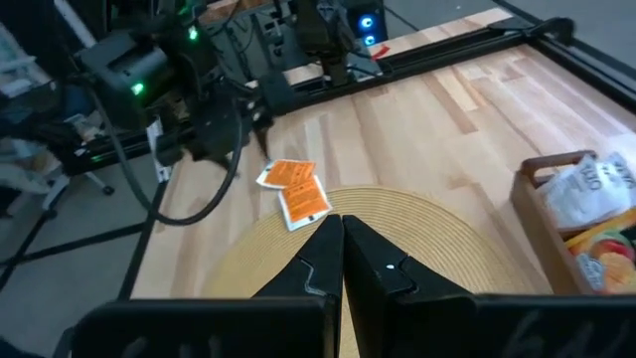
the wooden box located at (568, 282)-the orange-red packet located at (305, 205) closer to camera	The wooden box
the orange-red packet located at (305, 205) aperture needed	67 millimeters
